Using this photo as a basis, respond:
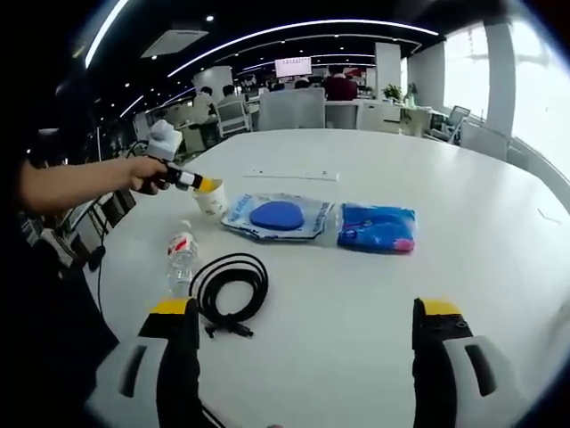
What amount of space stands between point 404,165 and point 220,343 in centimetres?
68.8

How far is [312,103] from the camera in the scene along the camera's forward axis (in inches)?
41.26

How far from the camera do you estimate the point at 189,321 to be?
71 millimetres

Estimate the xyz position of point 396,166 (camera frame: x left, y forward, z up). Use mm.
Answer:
(-322, 553, 171)

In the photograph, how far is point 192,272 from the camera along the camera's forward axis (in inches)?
11.21

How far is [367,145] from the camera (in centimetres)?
73.1

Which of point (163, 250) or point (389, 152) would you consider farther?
point (389, 152)

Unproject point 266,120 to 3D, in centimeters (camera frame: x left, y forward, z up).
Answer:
(23.1, 116.2, 66.7)

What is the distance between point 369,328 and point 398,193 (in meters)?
0.348

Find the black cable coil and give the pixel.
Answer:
(232, 287)

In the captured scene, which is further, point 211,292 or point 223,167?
point 223,167

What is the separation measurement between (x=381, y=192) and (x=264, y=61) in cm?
595.6

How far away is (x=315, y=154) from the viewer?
2.180 ft

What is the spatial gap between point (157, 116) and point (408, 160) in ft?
21.145

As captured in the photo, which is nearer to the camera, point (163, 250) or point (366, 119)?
point (163, 250)

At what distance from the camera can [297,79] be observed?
102.77 inches

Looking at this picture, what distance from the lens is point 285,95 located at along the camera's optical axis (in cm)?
106.0

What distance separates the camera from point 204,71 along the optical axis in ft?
12.310
